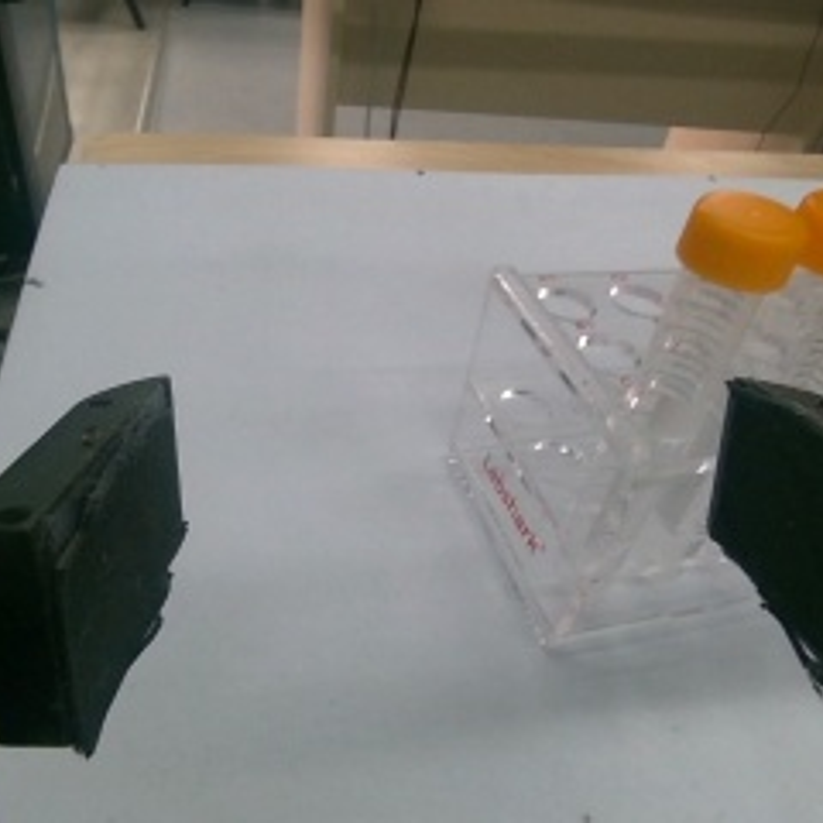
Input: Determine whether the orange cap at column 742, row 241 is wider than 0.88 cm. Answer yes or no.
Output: yes
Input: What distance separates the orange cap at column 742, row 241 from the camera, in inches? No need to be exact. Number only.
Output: 5
